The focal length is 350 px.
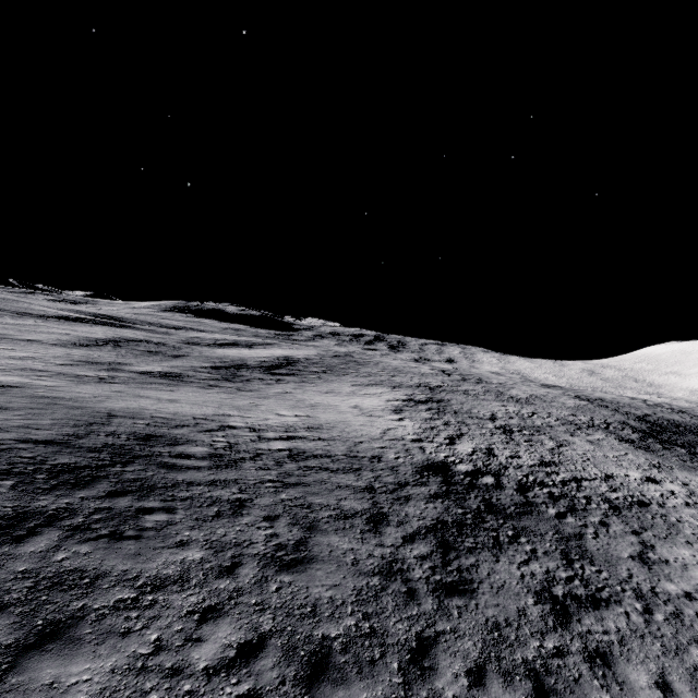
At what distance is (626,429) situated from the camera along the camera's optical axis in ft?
119

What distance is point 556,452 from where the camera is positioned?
77.5 ft

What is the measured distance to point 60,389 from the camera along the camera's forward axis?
1705 centimetres

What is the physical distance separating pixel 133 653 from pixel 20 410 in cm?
1238

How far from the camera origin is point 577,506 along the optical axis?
50.1 feet

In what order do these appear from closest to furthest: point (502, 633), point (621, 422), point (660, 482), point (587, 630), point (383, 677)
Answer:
point (383, 677), point (502, 633), point (587, 630), point (660, 482), point (621, 422)

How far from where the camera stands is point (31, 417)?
12.9m

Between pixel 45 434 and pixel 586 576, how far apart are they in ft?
58.2

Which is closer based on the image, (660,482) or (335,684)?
(335,684)

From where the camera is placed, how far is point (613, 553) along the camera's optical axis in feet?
39.2

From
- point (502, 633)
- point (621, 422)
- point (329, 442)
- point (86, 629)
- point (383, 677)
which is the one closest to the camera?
point (86, 629)

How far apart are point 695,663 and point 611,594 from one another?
201 centimetres

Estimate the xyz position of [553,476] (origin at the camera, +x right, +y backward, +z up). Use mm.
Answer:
(10959, -18703, -6809)

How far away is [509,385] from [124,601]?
58143mm

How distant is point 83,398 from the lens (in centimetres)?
1644

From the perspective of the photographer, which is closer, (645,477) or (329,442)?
(329,442)

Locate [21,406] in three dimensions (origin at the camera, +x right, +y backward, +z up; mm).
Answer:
(-12846, -13680, -2244)

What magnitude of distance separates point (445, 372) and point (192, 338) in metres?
45.5

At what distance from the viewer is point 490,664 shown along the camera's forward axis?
22.1ft

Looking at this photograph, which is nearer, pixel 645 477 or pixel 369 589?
pixel 369 589

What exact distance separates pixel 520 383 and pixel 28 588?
230ft

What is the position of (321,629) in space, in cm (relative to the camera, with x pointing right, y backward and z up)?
(-52, -655, -527)

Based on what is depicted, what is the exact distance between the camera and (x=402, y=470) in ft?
52.3
